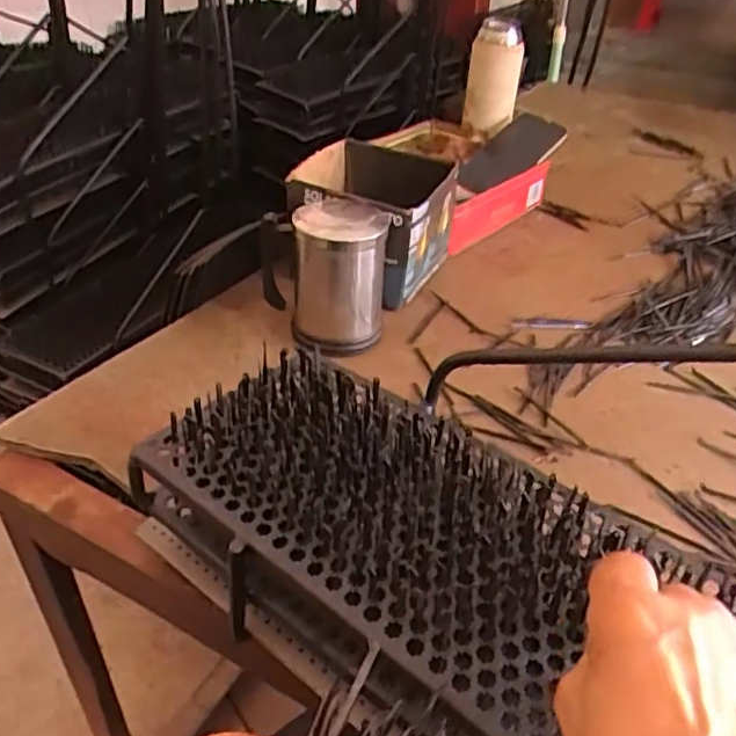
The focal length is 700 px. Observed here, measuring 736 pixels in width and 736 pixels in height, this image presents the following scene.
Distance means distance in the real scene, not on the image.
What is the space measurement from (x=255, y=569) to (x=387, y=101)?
4.387 feet

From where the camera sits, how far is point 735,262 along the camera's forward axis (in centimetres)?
76.7

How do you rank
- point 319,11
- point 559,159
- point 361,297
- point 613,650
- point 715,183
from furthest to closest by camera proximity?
1. point 319,11
2. point 715,183
3. point 559,159
4. point 361,297
5. point 613,650

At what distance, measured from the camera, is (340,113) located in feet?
4.709

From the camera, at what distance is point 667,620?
0.677 feet

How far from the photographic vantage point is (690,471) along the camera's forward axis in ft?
1.724

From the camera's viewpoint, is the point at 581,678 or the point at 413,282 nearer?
the point at 581,678

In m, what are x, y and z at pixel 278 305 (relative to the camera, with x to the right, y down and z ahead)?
(-0.081, -0.057, 0.643)

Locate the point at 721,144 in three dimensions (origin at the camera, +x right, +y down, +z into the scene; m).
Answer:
(0.548, -0.346, 1.102)

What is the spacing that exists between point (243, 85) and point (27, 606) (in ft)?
3.484

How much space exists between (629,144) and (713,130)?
0.182m

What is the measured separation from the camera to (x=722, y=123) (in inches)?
45.49

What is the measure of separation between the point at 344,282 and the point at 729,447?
334mm

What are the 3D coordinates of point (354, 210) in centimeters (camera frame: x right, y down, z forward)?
(-1.2, -13.5, 60.8)

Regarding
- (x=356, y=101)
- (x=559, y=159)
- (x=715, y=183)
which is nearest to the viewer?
(x=559, y=159)

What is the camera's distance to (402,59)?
1462 millimetres

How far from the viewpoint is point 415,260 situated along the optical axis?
662 millimetres

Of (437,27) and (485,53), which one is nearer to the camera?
(485,53)

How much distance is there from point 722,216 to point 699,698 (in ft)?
2.620

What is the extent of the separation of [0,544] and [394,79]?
1190 millimetres

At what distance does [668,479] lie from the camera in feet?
1.688

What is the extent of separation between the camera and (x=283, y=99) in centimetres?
142.2

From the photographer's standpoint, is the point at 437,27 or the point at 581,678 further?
the point at 437,27
